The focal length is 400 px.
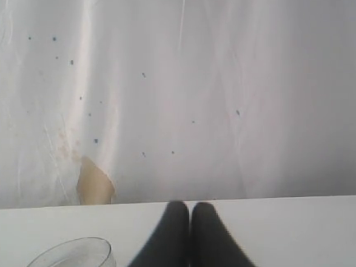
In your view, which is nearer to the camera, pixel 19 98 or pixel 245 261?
pixel 245 261

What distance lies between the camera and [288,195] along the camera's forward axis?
2.804 feet

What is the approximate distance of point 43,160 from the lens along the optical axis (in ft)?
3.284

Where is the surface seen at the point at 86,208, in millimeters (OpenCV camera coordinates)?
(-208, 171, 928)

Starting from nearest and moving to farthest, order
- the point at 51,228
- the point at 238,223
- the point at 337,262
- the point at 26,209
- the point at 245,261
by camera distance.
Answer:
the point at 245,261, the point at 337,262, the point at 238,223, the point at 51,228, the point at 26,209

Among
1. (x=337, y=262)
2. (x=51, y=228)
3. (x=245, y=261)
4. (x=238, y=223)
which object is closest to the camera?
(x=245, y=261)

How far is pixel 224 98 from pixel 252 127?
83mm

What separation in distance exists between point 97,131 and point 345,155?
21.09 inches

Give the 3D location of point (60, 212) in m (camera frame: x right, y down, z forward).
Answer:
(-0.270, 0.182, 0.939)

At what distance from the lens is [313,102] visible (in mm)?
785

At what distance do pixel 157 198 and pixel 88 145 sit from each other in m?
0.203

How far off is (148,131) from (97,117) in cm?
12.4

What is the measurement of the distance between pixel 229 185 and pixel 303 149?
175mm

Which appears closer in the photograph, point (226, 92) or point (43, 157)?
point (226, 92)

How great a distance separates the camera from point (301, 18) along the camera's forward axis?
2.459 feet

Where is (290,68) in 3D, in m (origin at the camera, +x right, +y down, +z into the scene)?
(0.217, -0.125, 0.779)

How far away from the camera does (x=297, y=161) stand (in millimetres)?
828

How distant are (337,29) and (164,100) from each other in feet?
1.190

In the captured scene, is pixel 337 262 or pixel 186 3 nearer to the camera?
pixel 337 262

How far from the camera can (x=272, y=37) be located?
772mm

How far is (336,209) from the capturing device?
2.319 feet

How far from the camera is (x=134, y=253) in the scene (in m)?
0.672

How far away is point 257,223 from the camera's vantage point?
2.329 feet
